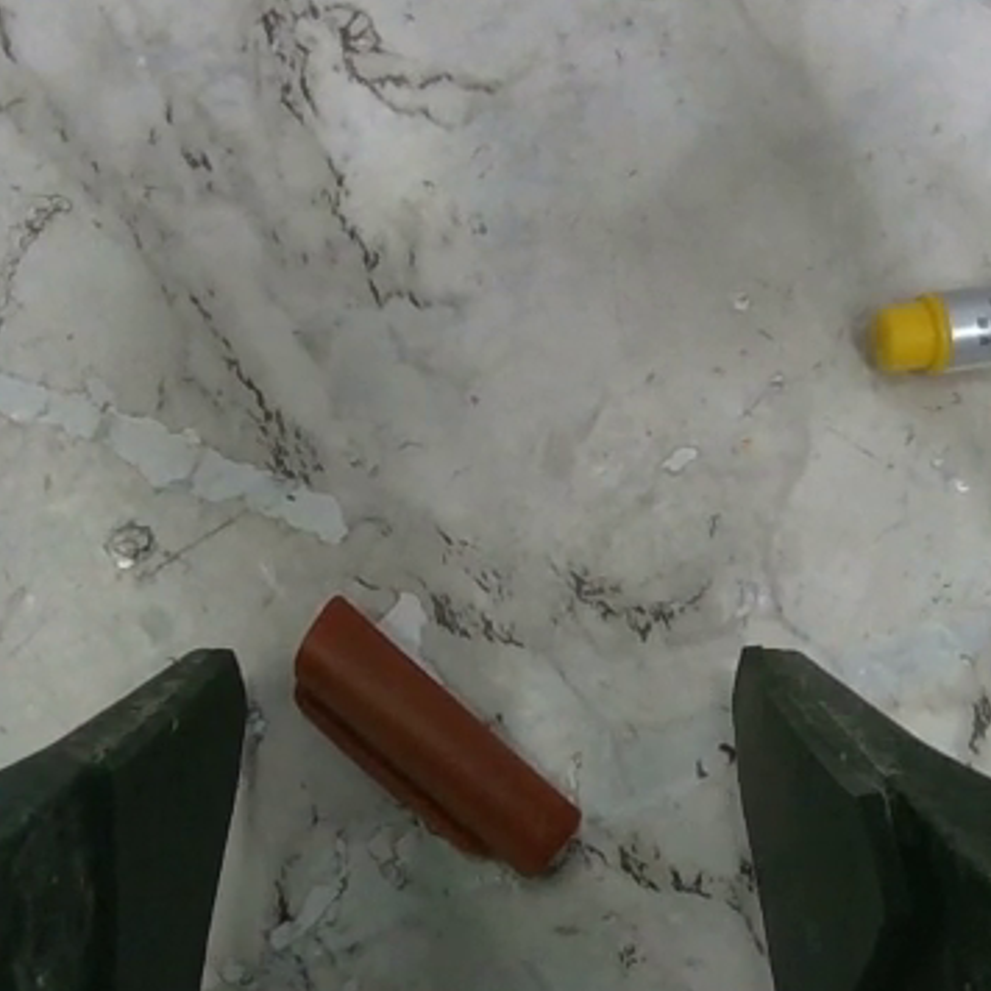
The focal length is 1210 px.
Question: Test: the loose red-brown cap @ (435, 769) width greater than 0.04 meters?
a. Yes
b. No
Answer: b

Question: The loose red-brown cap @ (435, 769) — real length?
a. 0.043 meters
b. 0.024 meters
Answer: a

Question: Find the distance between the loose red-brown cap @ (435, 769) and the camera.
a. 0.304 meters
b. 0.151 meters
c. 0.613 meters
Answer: b

